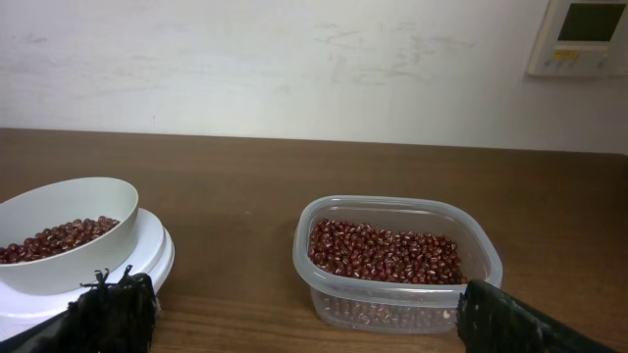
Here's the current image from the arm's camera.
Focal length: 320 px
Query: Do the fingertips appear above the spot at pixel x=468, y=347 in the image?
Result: yes
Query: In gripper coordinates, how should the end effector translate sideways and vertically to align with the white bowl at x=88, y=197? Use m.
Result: left 0.228 m, then down 0.082 m
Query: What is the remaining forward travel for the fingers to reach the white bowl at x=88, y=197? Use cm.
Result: 21.0 cm
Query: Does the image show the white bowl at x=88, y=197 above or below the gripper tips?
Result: above
